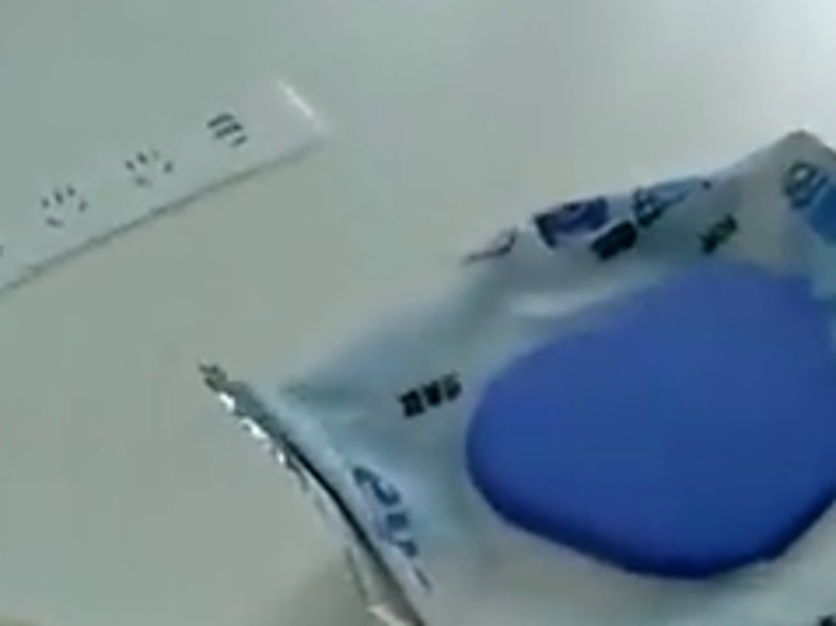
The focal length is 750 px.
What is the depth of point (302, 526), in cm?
21.8
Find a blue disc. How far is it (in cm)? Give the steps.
Pixel: (669, 449)
Opposite edges: (607, 312), (736, 569)
Size in pixels = sqrt((736 - 607)**2 + (569 - 312)**2) = 288 px
Physical size ~ 7.1 cm
Depth = focal length * physical size / size in pixels = 750 * 7.1 / 288 = 18.5 cm
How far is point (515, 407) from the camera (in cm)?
15.9
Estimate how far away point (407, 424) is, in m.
0.150
